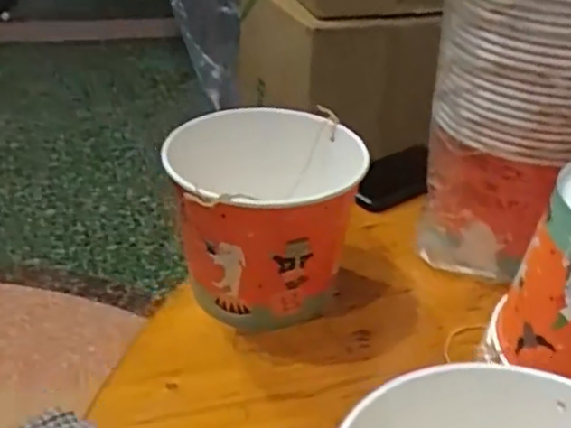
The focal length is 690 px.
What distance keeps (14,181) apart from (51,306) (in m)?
0.624

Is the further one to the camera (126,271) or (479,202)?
(126,271)

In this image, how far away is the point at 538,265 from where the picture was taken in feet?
1.554

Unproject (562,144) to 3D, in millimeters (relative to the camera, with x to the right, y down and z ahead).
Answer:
(231, -58, 567)

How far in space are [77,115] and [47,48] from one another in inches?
10.23

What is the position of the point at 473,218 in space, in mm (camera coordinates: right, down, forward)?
(173, 4, 630)

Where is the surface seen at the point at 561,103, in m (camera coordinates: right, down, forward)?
(0.220, -0.088, 0.543)

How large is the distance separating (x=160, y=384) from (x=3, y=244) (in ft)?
4.899

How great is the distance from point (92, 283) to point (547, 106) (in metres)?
1.424

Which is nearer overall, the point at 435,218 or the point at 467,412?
the point at 467,412

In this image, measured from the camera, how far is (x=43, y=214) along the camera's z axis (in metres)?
2.006

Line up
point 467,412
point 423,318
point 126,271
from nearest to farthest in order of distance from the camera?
point 467,412 < point 423,318 < point 126,271

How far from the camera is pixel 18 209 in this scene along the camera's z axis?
2.047 metres

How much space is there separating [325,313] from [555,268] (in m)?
0.207

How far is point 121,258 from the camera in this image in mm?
1871

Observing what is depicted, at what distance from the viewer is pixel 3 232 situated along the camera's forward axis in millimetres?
1884

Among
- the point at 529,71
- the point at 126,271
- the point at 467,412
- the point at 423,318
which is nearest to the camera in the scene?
the point at 467,412

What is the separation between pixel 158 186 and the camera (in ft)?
7.028

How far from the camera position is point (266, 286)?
54.8 cm

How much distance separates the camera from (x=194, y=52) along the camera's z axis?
2531mm

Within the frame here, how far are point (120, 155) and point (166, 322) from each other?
1.672m

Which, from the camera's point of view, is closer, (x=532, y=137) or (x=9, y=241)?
(x=532, y=137)

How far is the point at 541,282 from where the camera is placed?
46.3 centimetres
